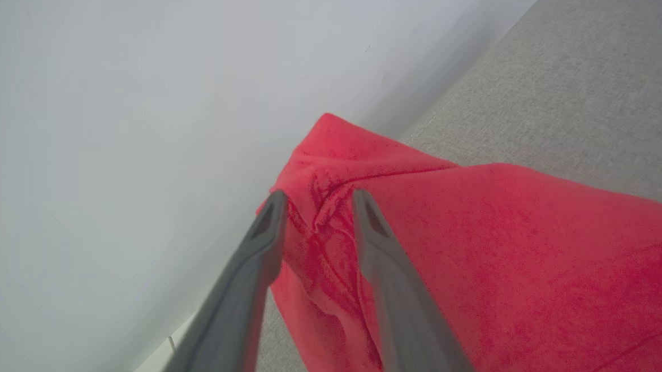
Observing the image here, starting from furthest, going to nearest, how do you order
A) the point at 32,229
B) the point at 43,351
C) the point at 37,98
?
the point at 43,351 → the point at 32,229 → the point at 37,98

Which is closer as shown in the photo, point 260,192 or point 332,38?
point 332,38

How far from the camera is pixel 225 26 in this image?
0.223m

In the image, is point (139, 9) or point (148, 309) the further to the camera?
point (148, 309)

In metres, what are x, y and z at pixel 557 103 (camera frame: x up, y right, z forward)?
(0.070, 0.191, 0.226)

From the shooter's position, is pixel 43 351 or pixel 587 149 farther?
pixel 43 351

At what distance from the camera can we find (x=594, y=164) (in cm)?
19.3

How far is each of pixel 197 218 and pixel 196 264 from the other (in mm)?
89

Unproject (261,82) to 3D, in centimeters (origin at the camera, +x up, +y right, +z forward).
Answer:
(10.3, -6.9, 27.1)

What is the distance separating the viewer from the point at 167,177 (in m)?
0.278

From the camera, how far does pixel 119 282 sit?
328 millimetres

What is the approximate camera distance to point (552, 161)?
205 mm

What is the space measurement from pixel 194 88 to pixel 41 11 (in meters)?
0.107

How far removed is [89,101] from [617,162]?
0.392 m

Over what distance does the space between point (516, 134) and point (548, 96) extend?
4.9cm

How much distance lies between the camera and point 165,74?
221 mm

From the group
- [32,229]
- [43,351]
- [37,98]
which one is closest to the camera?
[37,98]

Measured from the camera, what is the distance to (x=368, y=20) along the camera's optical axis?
294 millimetres

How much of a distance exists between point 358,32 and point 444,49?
0.173 m

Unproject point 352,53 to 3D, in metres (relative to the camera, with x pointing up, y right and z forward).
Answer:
(0.150, 0.024, 0.310)

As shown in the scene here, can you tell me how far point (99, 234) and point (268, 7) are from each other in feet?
0.909

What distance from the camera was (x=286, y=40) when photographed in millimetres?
260

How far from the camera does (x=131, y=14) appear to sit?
0.608 feet
